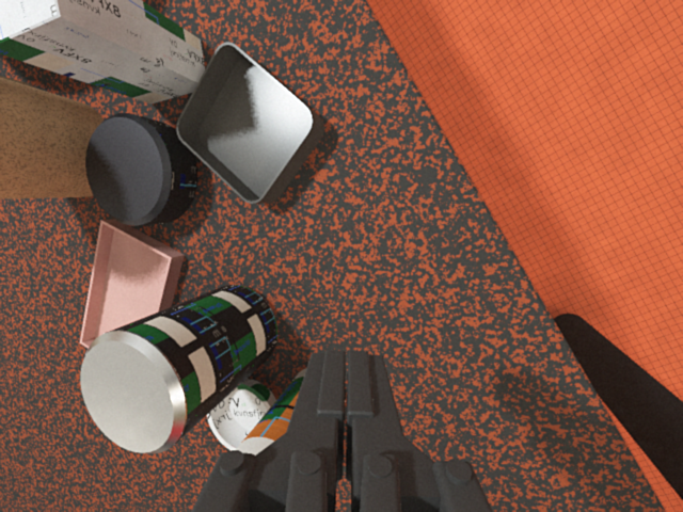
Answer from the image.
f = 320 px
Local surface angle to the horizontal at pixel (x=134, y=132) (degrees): 0
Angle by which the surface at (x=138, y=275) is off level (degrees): 0
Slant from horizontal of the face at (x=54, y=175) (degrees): 88
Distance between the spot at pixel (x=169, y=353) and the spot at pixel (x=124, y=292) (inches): 7
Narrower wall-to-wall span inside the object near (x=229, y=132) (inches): 3
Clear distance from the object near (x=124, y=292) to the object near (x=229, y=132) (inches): 3
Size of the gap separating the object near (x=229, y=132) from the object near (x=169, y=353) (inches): 3
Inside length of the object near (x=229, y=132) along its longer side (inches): 3
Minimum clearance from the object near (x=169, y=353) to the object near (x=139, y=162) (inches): 3
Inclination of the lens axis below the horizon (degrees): 70
